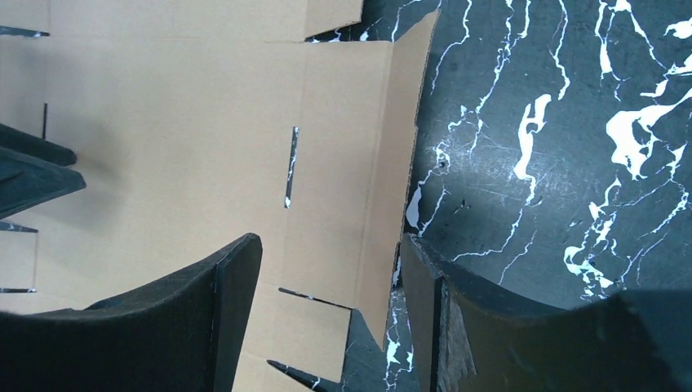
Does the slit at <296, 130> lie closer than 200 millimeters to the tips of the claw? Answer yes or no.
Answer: Yes
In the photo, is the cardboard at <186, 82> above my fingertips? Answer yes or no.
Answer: Yes
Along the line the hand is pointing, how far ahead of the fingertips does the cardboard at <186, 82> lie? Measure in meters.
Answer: Roughly 0.172 meters
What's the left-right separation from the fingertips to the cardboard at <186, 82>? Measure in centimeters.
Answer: Left 11.8 centimeters
